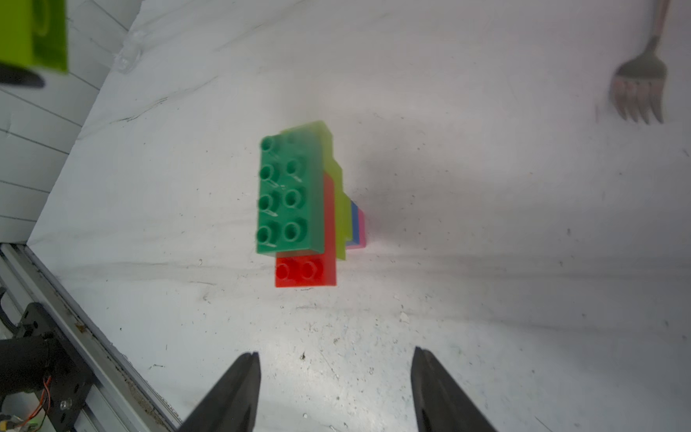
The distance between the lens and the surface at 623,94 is 19.7 cm.
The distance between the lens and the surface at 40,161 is 48.3 cm.
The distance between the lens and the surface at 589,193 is 19.3 cm.
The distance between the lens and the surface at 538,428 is 17.4 cm.
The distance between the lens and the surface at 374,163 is 25.3 cm.
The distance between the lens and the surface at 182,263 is 31.1 cm.
